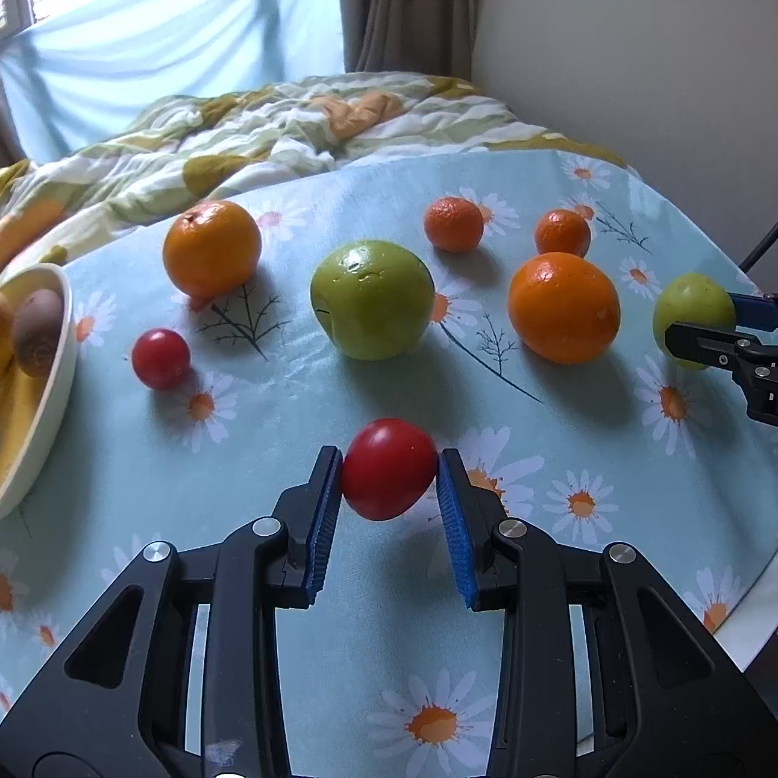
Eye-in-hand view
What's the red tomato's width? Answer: approx. 2.9 cm
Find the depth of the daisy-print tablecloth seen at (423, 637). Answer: approx. 11.5 cm
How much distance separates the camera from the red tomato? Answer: approx. 11.1 cm
